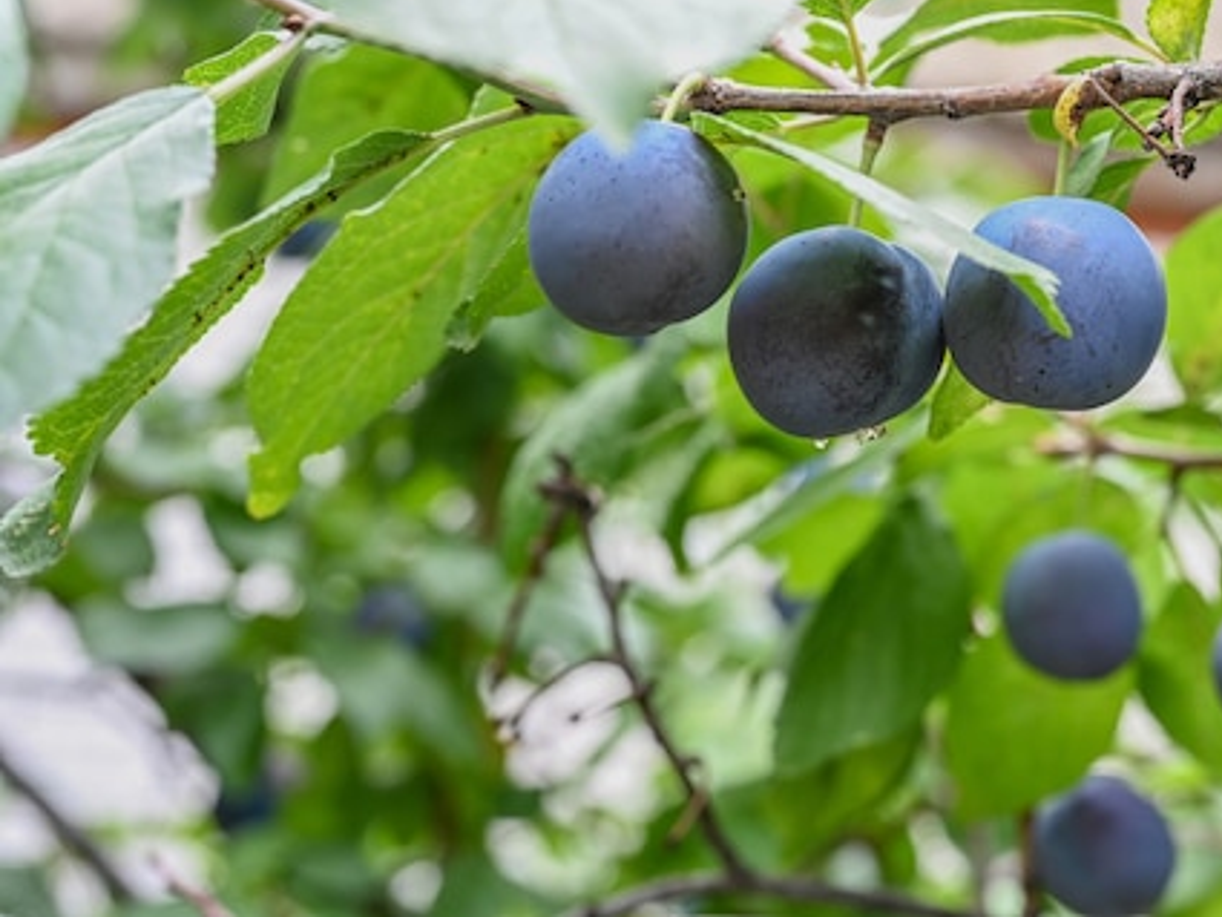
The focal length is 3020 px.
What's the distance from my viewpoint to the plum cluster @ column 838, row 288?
Approximately 18.2 inches
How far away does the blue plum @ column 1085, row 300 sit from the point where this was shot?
Approximately 18.1 inches
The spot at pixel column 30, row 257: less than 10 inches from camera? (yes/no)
No
